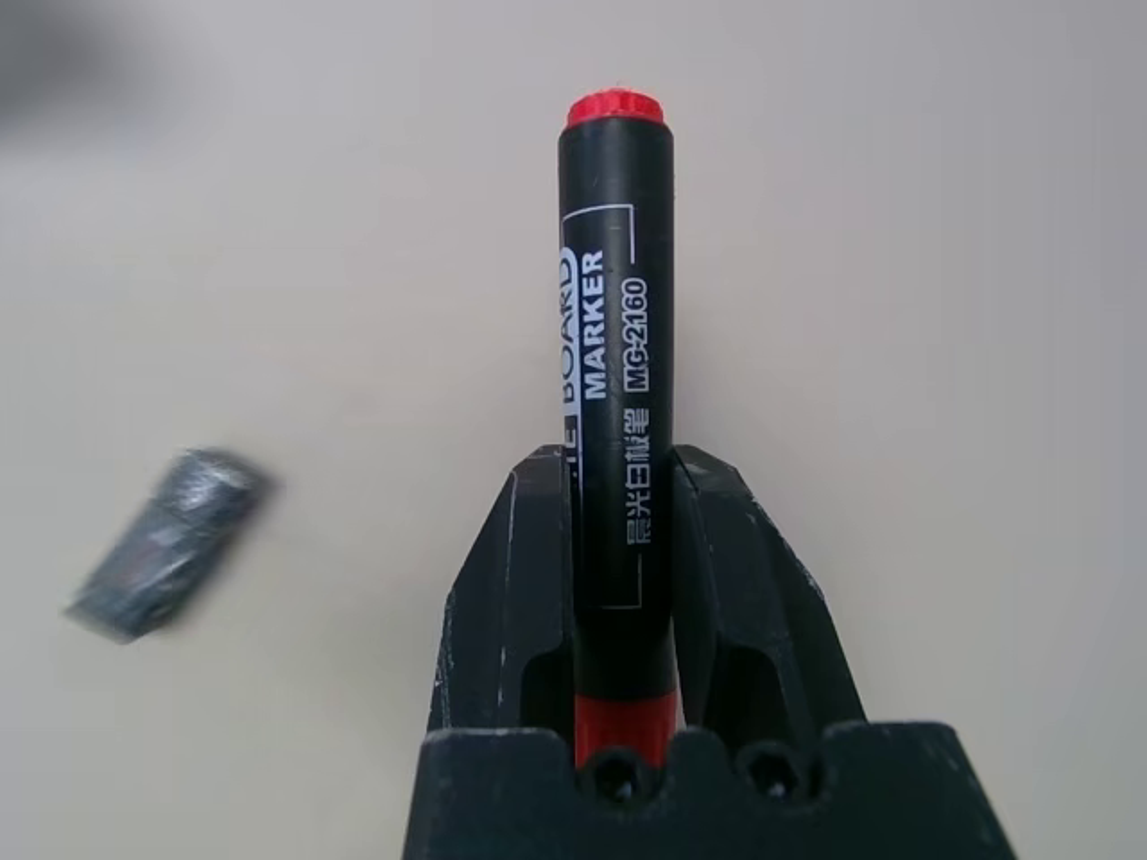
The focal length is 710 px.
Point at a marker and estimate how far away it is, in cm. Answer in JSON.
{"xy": [615, 144], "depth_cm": 11.1}
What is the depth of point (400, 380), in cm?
18.8
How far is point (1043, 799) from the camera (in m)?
0.222
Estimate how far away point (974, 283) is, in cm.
24.4
